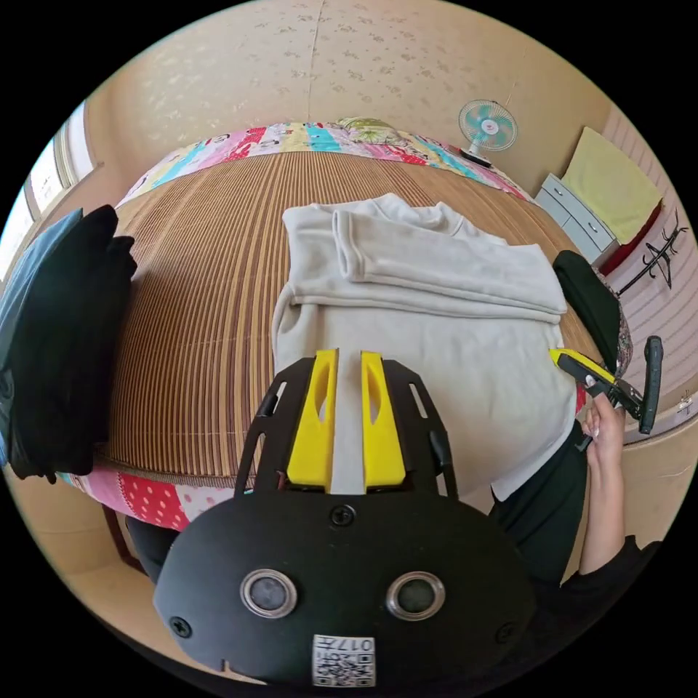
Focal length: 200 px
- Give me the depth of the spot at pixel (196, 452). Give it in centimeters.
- Approximately 15.5 centimeters
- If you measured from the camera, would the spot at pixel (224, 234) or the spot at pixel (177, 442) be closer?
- The spot at pixel (177, 442)
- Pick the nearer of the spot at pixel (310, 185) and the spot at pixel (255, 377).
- The spot at pixel (255, 377)
